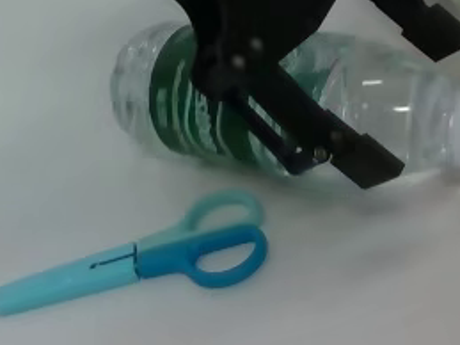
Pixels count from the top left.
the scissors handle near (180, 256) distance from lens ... 44 centimetres.
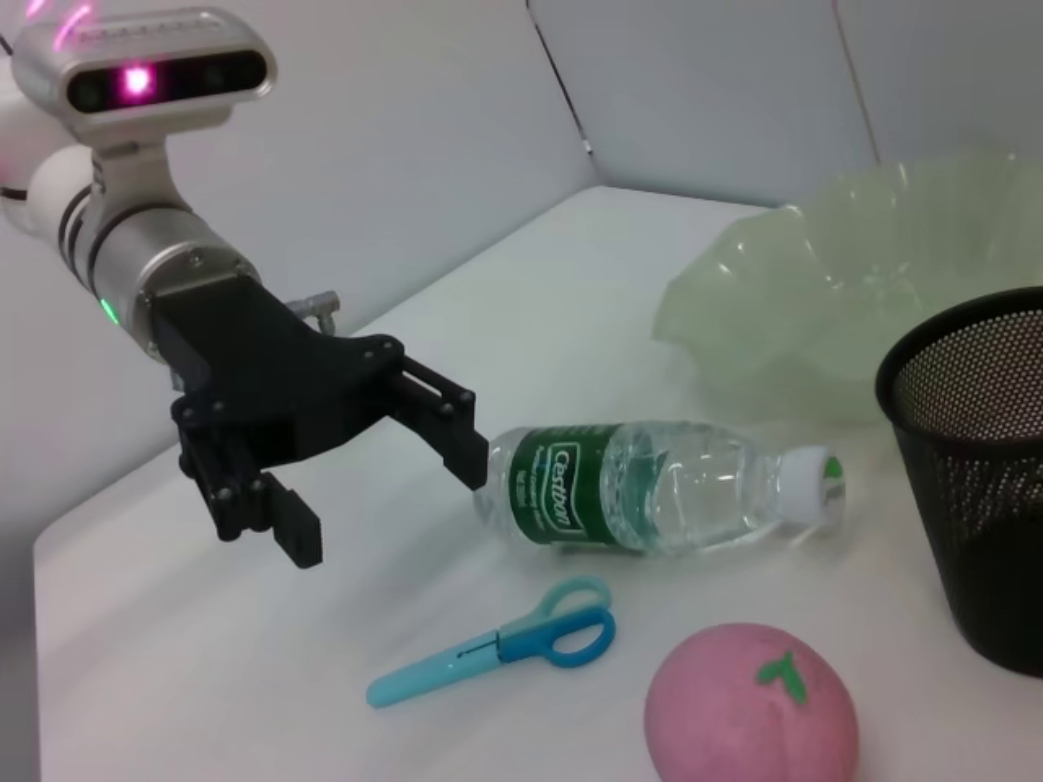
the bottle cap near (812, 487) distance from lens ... 40 centimetres.
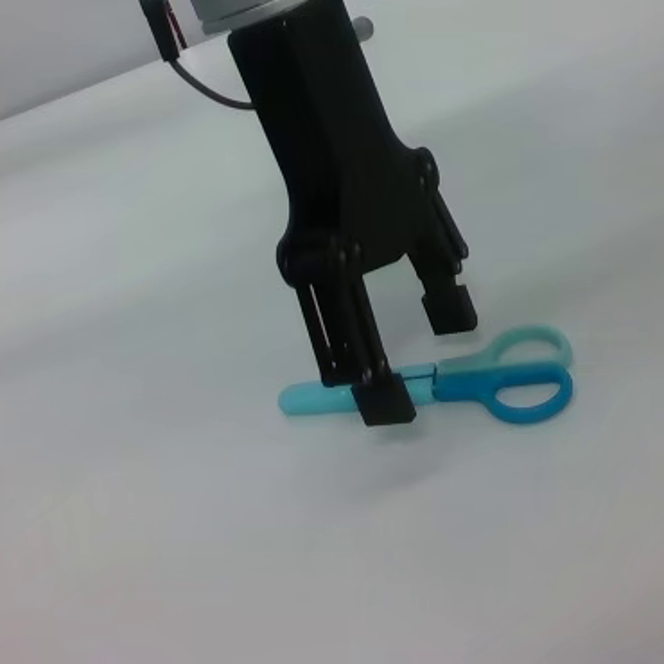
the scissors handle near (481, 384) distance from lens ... 43 centimetres.
